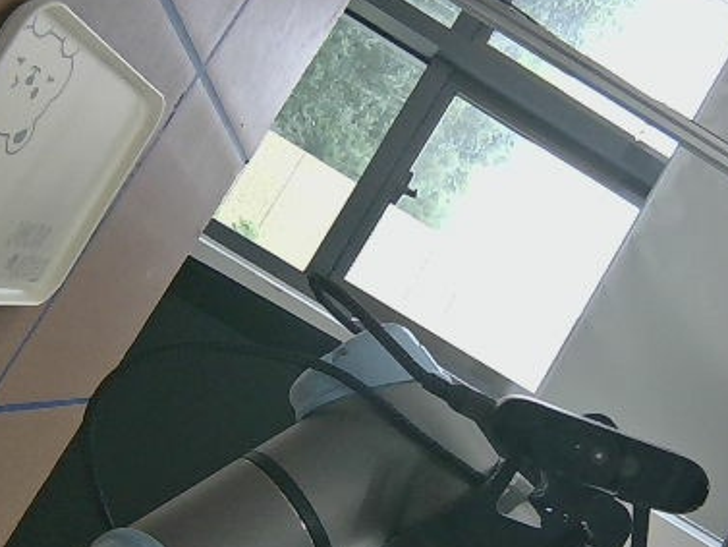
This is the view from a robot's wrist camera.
Which lies at a shorter distance from the camera: the spot at pixel x=306, y=472 or the spot at pixel x=41, y=91?
spot at pixel x=306, y=472
The spot at pixel x=246, y=155 — depth, in mm?
1307
I want to know how far the spot at pixel x=207, y=136 is from the camera. (Unit: mm)
1086
Of the spot at pixel x=126, y=130 and the spot at pixel x=338, y=401, which sits deeper in the scene?
spot at pixel x=126, y=130
